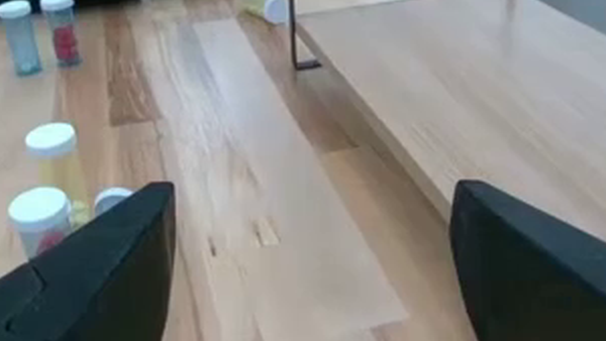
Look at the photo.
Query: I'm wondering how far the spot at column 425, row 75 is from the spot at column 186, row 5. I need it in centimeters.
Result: about 36.0 centimeters
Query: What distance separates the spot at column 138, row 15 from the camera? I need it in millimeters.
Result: about 670 millimeters
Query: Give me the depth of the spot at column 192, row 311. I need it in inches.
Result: about 12.7 inches
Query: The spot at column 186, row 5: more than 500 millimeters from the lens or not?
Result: yes
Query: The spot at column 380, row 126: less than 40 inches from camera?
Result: yes
